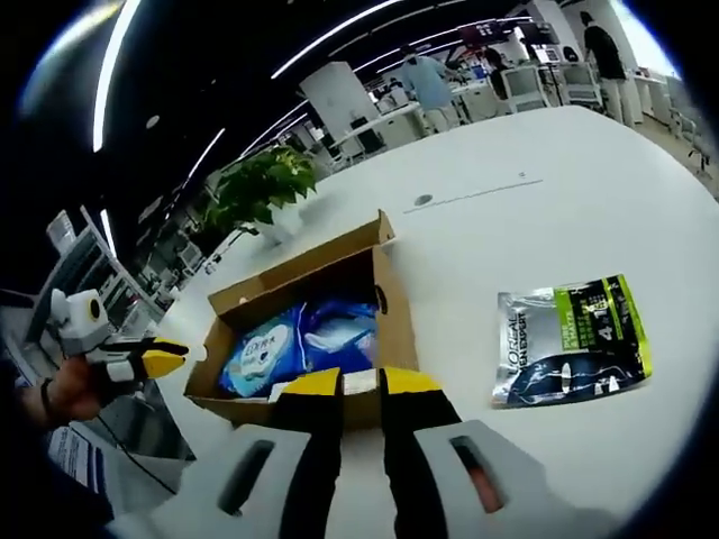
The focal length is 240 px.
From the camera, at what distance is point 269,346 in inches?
10.90

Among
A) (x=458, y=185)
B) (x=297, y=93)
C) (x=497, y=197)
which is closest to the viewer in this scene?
(x=497, y=197)

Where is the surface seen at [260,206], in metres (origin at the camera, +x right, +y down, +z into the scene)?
(-0.261, -0.155, 0.562)

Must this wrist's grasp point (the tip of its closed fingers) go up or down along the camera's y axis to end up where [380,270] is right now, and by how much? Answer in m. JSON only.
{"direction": "up", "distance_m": 0.051}

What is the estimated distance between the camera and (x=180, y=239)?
486.2 centimetres

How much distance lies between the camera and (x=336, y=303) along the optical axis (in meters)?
0.26

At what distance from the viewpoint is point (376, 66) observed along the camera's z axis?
442.1 cm

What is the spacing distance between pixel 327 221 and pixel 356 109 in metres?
5.21

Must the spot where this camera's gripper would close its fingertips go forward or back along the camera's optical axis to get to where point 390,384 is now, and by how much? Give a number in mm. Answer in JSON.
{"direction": "back", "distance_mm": 35}

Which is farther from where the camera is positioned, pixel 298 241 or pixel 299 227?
pixel 299 227

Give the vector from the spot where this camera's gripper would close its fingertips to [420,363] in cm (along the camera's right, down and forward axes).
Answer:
(4.9, 4.2, 8.9)

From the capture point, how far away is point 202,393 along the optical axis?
0.24m

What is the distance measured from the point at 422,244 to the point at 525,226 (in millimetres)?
160

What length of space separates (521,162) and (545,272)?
0.32 metres

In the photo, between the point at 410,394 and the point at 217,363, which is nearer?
the point at 410,394

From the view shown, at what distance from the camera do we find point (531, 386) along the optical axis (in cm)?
13.6

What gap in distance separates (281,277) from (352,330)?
0.934 feet

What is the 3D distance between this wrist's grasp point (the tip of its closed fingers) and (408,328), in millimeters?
113

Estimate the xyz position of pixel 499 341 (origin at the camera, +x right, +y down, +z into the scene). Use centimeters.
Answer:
(13.0, 7.2, 18.6)

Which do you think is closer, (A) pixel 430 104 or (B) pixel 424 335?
(B) pixel 424 335

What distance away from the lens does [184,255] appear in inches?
161.40

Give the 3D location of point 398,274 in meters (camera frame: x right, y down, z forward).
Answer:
(0.054, 0.013, 0.335)

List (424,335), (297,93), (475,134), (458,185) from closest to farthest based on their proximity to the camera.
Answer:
(424,335), (458,185), (475,134), (297,93)

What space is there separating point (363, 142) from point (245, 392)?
4.66 m

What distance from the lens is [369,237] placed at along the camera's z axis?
0.40m

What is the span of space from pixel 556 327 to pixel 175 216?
22.851 ft

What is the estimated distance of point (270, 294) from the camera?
29.6 cm
